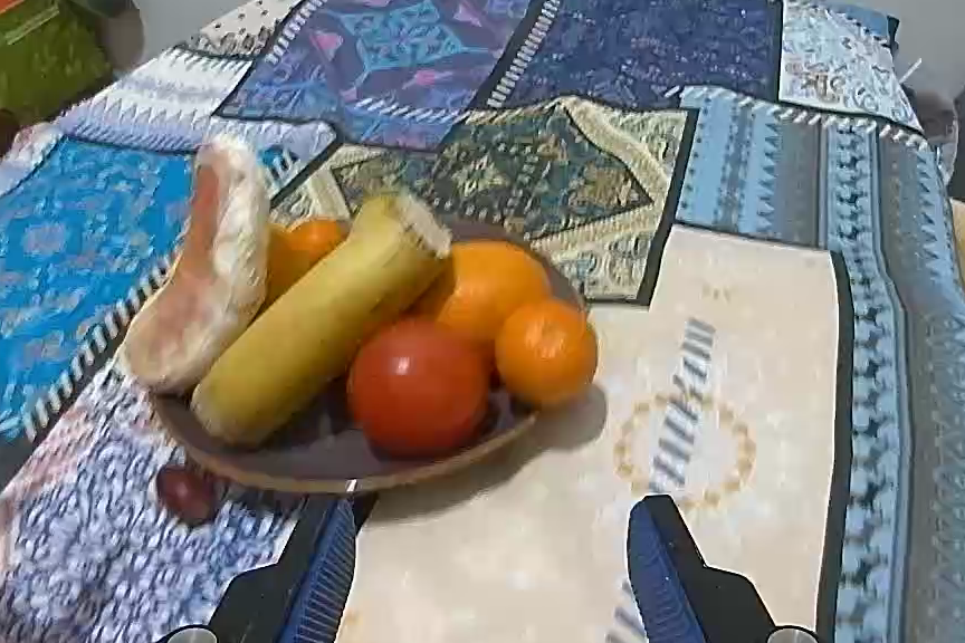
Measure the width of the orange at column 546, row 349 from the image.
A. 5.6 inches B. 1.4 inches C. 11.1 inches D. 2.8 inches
B.
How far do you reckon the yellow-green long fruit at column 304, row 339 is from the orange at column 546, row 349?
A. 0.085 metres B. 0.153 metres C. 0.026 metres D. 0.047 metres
A.
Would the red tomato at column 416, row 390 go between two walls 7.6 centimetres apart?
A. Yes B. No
A.
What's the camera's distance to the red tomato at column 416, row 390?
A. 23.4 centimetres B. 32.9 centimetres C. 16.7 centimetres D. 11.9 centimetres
A.
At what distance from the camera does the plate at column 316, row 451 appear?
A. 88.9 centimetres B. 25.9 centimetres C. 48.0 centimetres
B.
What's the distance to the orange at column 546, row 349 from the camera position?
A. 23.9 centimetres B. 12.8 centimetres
A.
